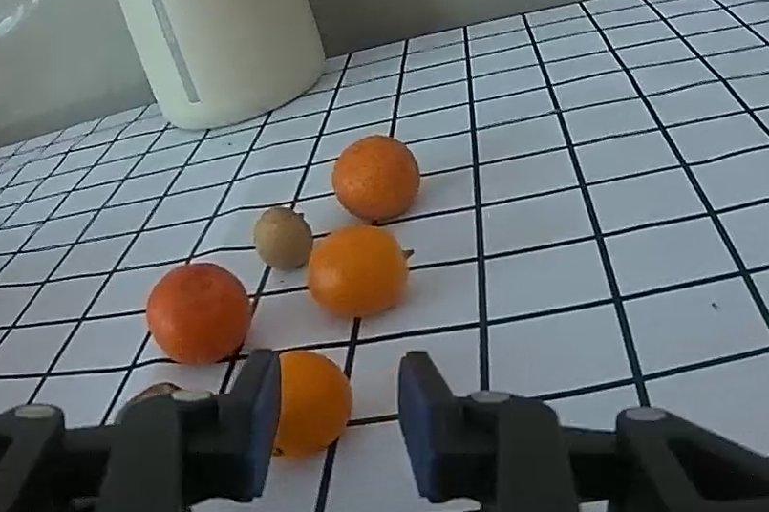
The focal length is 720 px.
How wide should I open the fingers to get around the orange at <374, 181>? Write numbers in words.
Thirty-eight millimetres.
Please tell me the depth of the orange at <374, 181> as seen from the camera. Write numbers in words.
Three hundred eleven millimetres.
